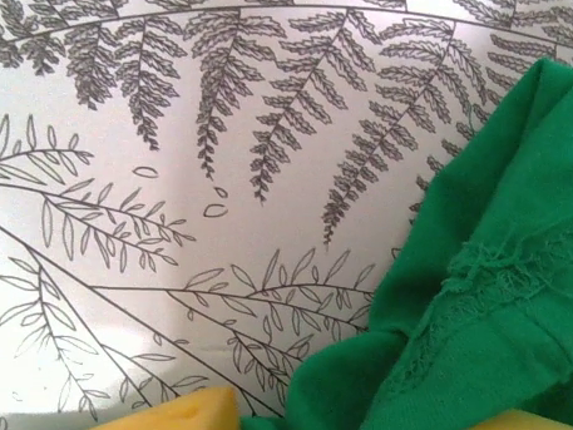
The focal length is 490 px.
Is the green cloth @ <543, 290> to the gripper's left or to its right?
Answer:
right
